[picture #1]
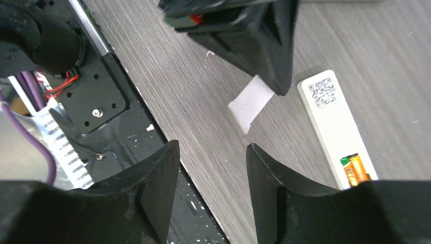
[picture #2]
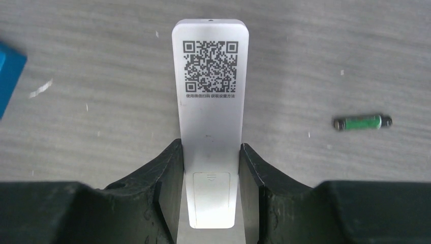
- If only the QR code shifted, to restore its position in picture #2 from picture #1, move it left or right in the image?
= left
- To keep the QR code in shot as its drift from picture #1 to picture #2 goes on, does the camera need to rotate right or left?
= left
